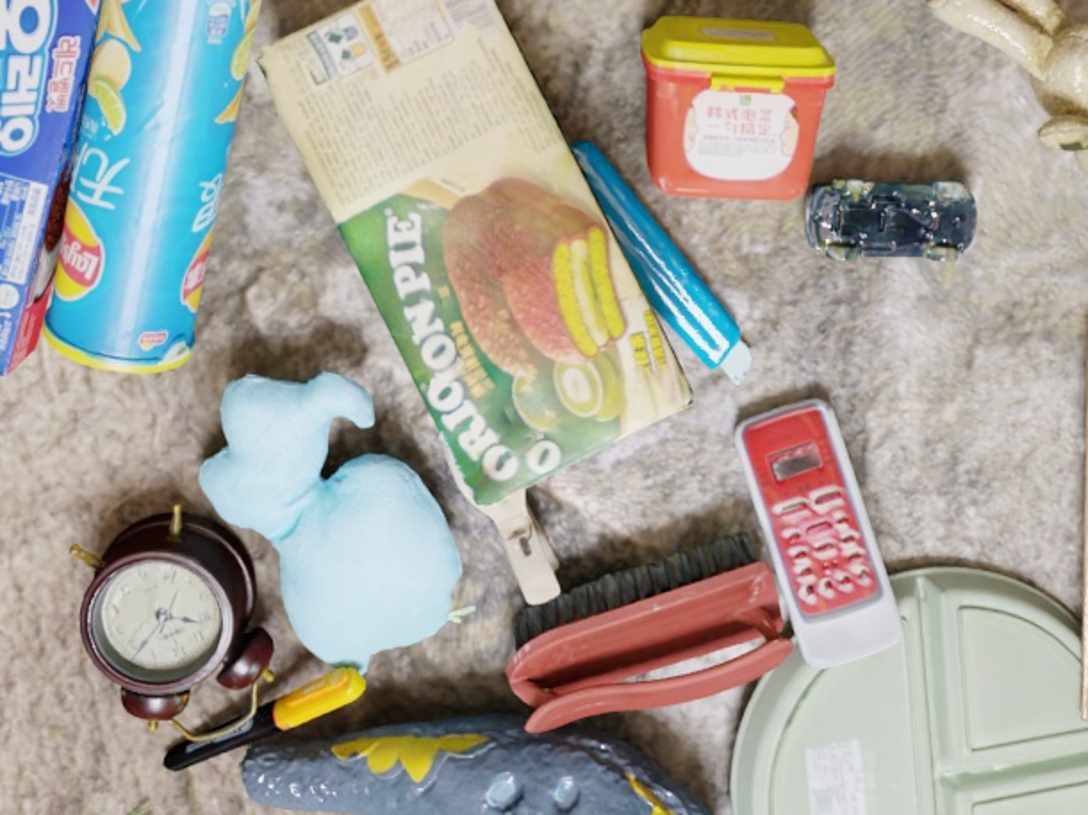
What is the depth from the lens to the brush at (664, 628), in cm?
84.3
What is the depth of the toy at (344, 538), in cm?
82.9
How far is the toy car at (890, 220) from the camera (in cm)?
84.1
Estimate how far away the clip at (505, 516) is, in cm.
84.5
